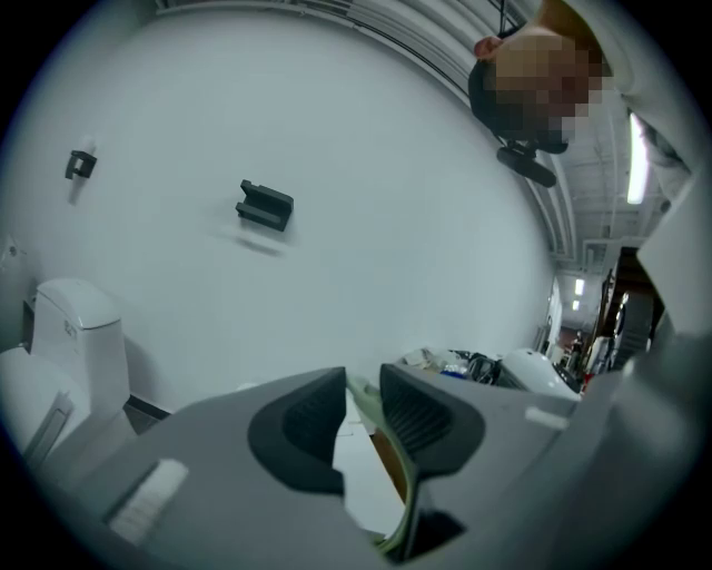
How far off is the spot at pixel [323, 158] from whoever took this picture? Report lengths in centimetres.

55.8 centimetres or so.

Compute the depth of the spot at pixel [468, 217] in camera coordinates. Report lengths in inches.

Around 33.3 inches.

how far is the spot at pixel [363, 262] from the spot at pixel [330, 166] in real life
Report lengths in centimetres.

About 40.5 centimetres, straight-line.

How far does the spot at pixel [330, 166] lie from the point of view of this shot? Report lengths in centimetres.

Around 57.2 centimetres.

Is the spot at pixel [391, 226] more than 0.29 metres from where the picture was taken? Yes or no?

yes

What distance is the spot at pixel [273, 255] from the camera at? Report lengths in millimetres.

Close to 550 millimetres.

